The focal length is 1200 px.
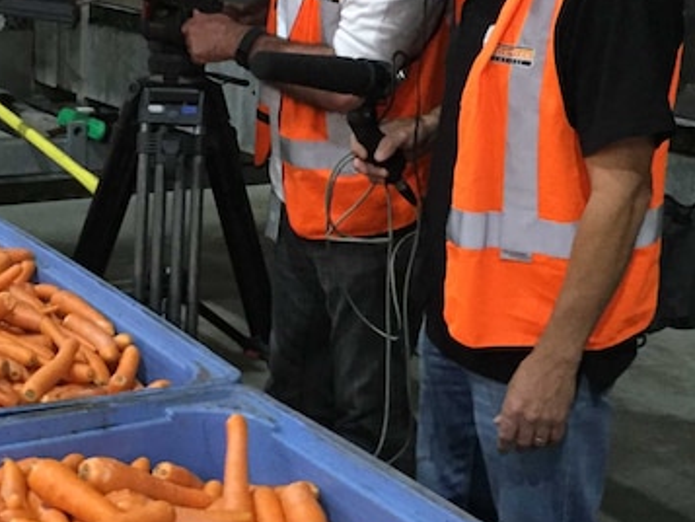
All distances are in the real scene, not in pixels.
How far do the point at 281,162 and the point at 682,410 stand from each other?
179 centimetres

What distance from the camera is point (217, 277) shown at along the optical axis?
4.63 meters

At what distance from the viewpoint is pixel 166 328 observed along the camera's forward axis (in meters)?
2.11

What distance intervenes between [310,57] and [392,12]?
169mm

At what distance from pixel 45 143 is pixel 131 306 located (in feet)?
6.33

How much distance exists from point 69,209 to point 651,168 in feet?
14.5

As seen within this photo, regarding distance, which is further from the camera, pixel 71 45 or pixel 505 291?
pixel 71 45

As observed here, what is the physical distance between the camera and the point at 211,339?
13.0 ft

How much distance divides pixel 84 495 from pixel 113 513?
6 cm

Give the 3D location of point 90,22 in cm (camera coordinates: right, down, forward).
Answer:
(-136, -127, 622)

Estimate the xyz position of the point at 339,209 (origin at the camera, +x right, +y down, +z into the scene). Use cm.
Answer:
(-2, -10, 228)

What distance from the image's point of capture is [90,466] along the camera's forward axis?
1577 millimetres

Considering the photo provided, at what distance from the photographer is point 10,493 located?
1530mm

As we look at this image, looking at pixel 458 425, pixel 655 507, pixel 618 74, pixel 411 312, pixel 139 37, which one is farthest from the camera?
pixel 139 37

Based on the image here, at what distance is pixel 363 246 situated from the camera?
2.31 metres

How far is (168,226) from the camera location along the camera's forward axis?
301cm

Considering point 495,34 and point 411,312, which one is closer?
point 495,34

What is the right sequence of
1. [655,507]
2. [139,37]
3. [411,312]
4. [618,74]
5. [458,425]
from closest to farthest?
[618,74]
[458,425]
[411,312]
[655,507]
[139,37]

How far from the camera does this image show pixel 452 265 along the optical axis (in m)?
1.76

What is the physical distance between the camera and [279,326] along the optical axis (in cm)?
259

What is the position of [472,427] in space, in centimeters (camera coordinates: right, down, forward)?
(20, 27, 202)

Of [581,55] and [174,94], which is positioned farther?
[174,94]

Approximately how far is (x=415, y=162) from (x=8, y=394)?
820mm
